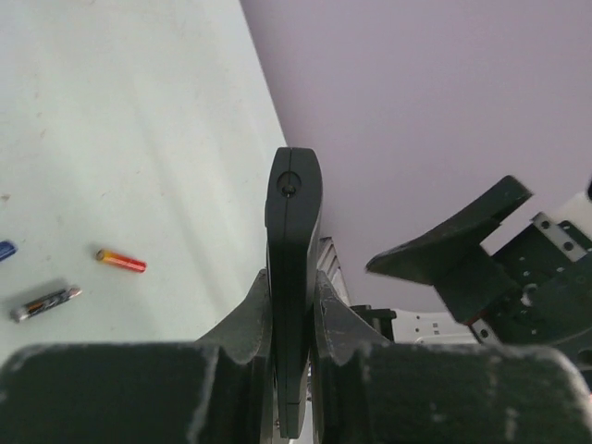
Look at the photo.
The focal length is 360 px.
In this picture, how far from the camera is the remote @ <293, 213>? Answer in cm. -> ~8.3 cm
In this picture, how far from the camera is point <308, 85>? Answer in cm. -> ~71.7 cm
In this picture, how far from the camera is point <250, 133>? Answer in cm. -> ~57.0 cm
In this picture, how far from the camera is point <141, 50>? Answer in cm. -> ~37.8 cm
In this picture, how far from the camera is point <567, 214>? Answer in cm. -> ~23.7 cm
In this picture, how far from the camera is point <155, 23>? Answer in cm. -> ~40.7 cm
